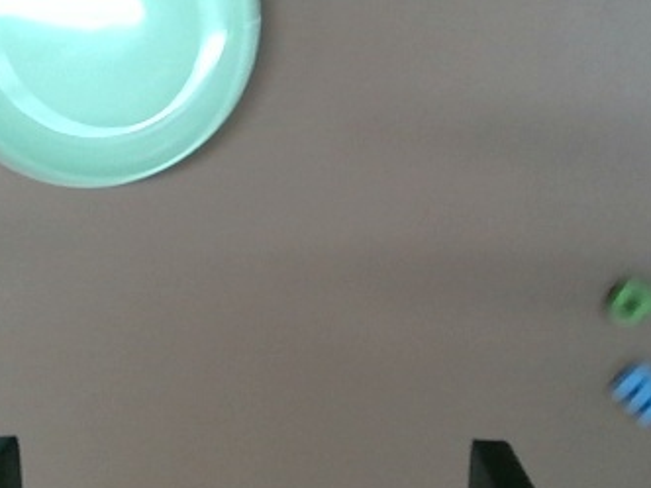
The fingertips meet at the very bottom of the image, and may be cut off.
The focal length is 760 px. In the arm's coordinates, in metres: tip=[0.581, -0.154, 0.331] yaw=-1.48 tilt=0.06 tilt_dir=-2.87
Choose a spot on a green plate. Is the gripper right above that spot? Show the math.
Green plate: pixel (87, 0)
Where the gripper would land: (271, 212)
Offset right in the picture ≈ -0.111 m
Offset up in the picture ≈ 0.137 m
Picture right, in the arm's axes = (cos(yaw), sin(yaw)) = (cos(-1.48), sin(-1.48)) = (0.091, -0.996)
Picture up, in the arm's axes = (-sin(yaw), cos(yaw)) = (0.996, 0.091)
Move = offset right * picture right + offset up * picture up = -0.111 * (0.091, -0.996) + 0.137 * (0.996, 0.091) = (0.126, 0.123) m
New position = tip + move = (0.581, -0.154) + (0.126, 0.123) = (0.707, -0.031) m
Distance to move = sqrt(0.126^2 + 0.123^2) = 0.176 m
Lined up (within 0.02 m)? 0.176 >= 0.02, so no
